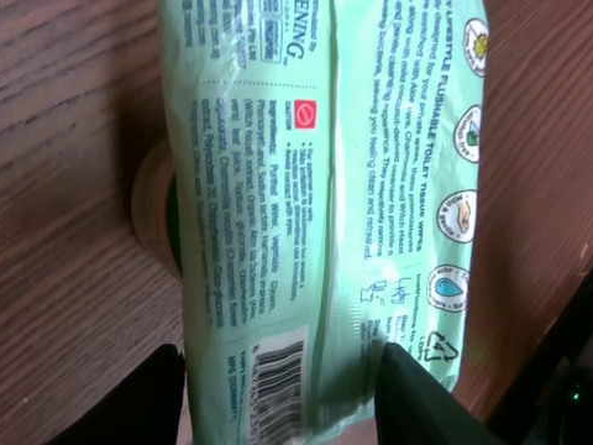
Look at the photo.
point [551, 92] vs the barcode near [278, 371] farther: Point [551, 92]
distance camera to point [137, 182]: 155 mm
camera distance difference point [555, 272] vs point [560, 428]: 49 mm
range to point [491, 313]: 293 mm
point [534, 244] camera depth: 313 mm
